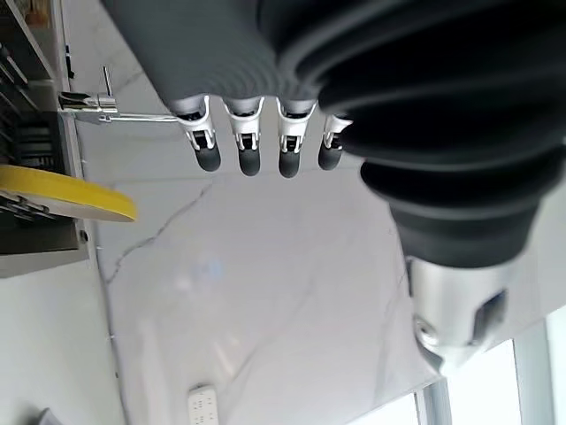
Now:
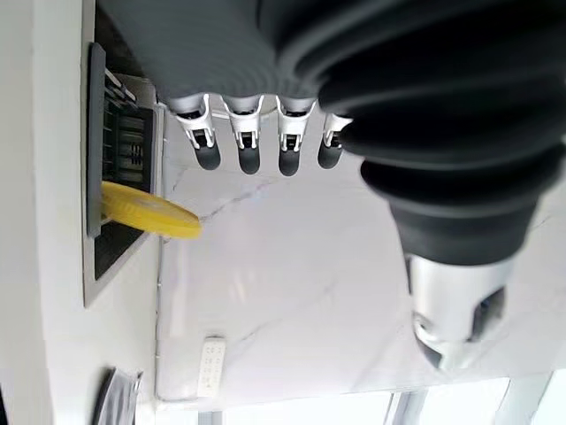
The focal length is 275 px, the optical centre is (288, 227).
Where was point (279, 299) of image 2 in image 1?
[263, 316]
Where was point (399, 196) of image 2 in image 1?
on the gripper
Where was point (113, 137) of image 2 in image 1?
[17, 155]
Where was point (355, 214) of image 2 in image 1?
[311, 203]
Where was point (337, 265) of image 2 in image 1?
[311, 260]
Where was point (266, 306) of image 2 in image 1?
[250, 329]
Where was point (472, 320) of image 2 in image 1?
on the gripper
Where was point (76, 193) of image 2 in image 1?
out of view
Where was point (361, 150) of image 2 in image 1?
on the gripper
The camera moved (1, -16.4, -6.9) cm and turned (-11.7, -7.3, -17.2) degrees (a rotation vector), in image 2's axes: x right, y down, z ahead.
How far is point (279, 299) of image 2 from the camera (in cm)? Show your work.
Match in image 1: (263, 316)
Lens distortion: small
With the camera's turn undone = (263, 316) rotated by (11.7, 7.3, 17.2) degrees = (282, 252)
Shift in y = 252 − 299 = -47 px
Pixels from centre = 252 − 227 = 25 px
Depth = (focal length × move down − pixels from centre × move ahead) ÷ shift = (275 × (-16.4) − 25 × (-6.9)) ÷ (-47) = (-4510 − (-172.5)) ÷ (-47) = -4337.5 ÷ (-47) = 92.3 cm
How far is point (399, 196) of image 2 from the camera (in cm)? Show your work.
Match in image 1: it moves with the camera, so can't triangulate
Estimated depth ≈ 7.2 cm
